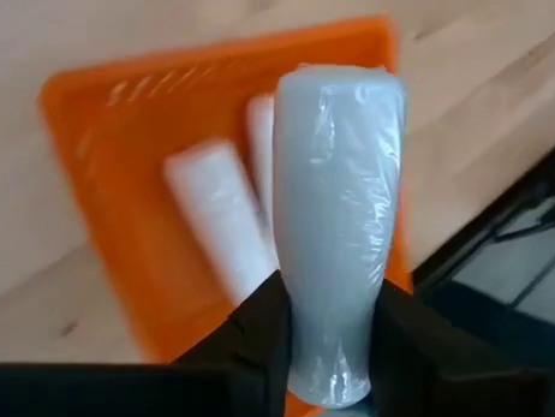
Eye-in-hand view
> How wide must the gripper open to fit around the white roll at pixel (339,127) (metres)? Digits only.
0.025
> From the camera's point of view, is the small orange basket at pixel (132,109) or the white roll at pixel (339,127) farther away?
small orange basket
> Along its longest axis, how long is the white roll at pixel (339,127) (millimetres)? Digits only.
74
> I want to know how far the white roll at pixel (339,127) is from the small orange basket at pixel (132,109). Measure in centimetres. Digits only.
11.6
